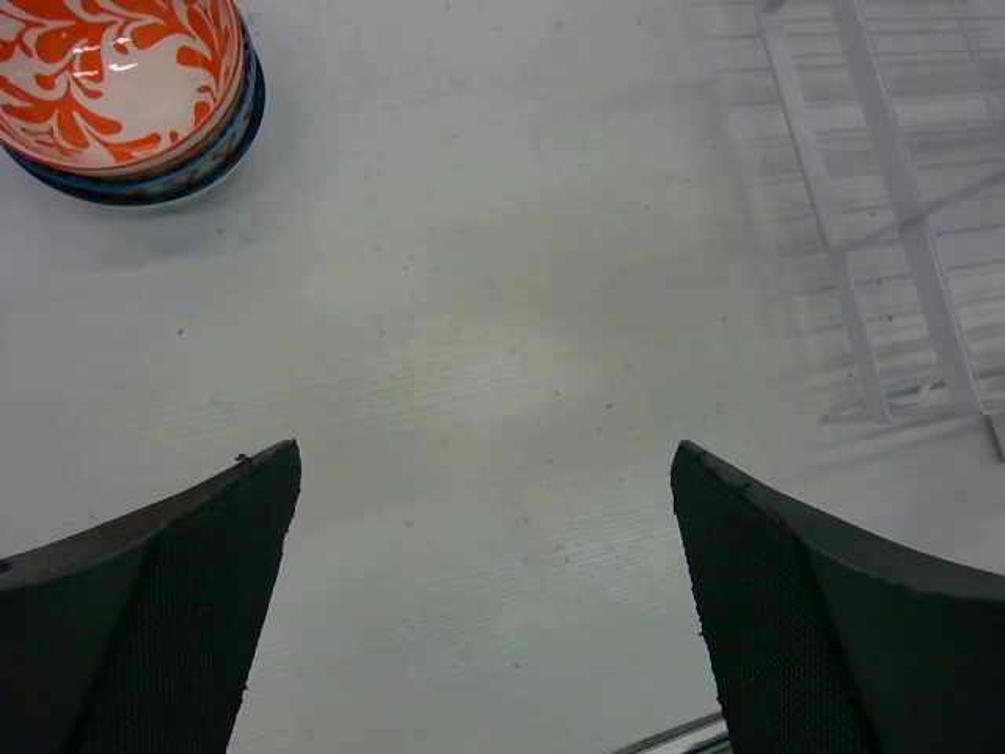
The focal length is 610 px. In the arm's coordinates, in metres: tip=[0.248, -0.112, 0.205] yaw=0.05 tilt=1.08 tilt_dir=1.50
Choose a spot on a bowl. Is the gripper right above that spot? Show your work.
Bowl: pixel (116, 87)
Going straight down, the gripper lands at: (414, 505)
Gap right in the picture ≈ -0.155 m
Gap up in the picture ≈ 0.198 m
Picture right, in the arm's axes = (cos(yaw), sin(yaw)) = (cos(0.05), sin(0.05)) = (0.999, 0.050)
Picture up, in the arm's axes = (-sin(yaw), cos(yaw)) = (-0.050, 0.999)
Move = gap right * picture right + gap up * picture up = -0.155 * (0.999, 0.050) + 0.198 * (-0.050, 0.999) = (-0.165, 0.190) m
New position = tip + move = (0.248, -0.112) + (-0.165, 0.190) = (0.083, 0.078) m
Length of the move = sqrt((-0.165)^2 + 0.190^2) = 0.252 m
Lined up (within 0.02 m)? 0.252 >= 0.02, so no
